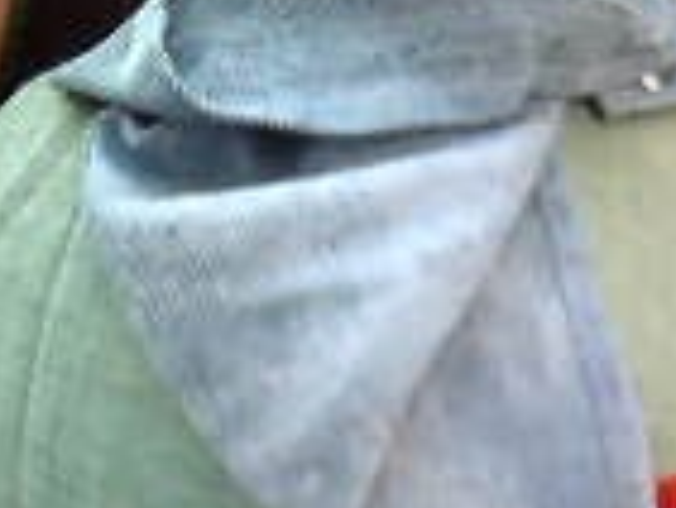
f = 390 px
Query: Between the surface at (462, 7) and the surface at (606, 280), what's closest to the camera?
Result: surface at (462, 7)
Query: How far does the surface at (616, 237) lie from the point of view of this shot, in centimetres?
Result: 13.8
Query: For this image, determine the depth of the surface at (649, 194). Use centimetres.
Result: 15.0
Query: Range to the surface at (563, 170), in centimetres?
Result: 13.4
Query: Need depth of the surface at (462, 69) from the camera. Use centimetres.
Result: 11.2
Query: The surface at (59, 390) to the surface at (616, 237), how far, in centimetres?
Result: 21.2
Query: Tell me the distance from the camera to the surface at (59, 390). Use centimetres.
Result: 9.5
